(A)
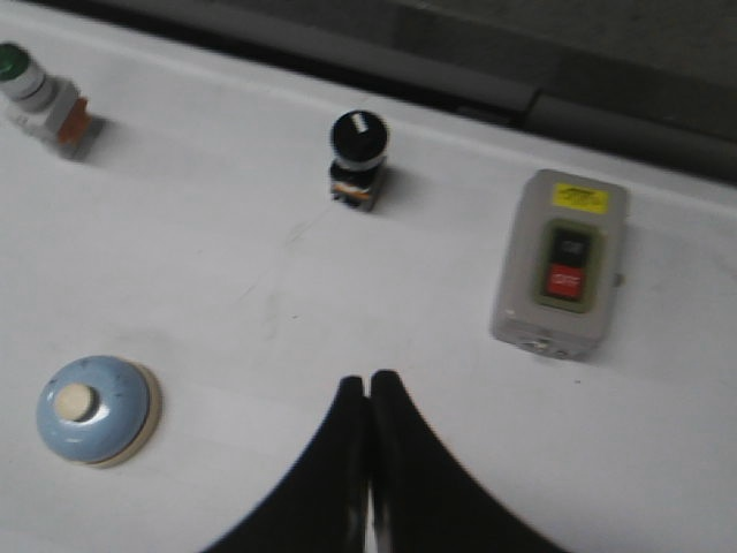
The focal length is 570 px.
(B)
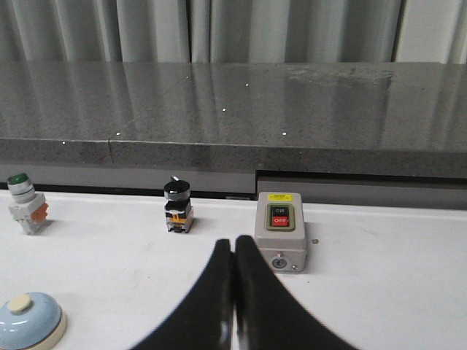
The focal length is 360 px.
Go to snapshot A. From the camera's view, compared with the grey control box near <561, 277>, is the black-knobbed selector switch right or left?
Left
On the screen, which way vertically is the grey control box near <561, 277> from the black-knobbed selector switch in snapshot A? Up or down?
Down
